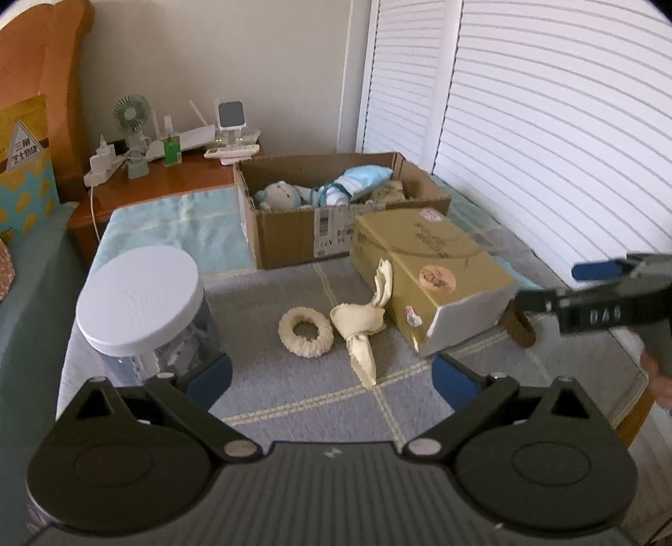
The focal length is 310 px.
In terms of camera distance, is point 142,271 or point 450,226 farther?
point 450,226

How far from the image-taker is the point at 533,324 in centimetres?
27.0

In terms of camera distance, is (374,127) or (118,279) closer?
(118,279)

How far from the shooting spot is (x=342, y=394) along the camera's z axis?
0.704ft

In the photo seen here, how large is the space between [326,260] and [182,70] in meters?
0.812

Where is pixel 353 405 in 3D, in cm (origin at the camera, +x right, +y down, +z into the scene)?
(1.5, 8.7, 20.8)

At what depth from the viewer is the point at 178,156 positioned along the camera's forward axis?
2.204ft

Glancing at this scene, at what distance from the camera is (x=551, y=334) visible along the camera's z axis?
26.1 cm

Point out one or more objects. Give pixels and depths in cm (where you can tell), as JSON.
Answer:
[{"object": "open cardboard box", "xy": [289, 235], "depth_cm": 28.9}, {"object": "cream knotted cloth", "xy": [363, 328], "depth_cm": 23.9}, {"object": "cream fluffy ring", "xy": [305, 331]}, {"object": "wooden nightstand", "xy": [167, 176], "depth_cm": 62.2}, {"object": "white-lidded jar", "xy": [143, 303], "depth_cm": 17.4}, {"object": "gold box", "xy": [432, 272], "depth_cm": 22.8}]

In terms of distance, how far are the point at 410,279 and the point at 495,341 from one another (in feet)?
0.365

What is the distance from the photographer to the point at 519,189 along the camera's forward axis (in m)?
0.400

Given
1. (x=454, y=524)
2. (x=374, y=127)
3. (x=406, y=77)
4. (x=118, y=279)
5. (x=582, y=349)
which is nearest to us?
(x=454, y=524)

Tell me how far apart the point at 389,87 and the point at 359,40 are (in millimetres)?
238

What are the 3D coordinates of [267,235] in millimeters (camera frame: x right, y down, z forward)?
(-59, -42, 281)

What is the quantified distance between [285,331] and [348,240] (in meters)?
0.123

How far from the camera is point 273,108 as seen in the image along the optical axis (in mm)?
860

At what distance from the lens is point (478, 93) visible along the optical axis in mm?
421

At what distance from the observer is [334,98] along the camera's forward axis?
0.899 m
